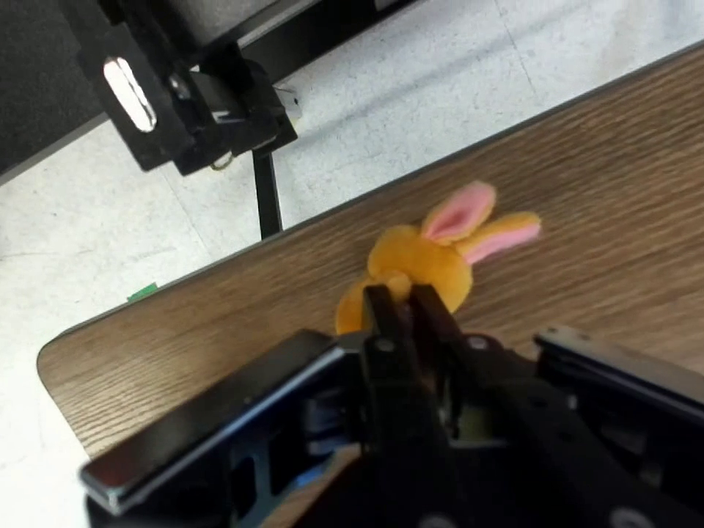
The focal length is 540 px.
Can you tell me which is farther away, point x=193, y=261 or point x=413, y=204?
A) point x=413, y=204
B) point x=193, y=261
B
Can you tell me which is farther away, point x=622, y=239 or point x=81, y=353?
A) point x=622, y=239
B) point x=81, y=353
B
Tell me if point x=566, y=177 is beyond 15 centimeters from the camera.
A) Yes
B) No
A
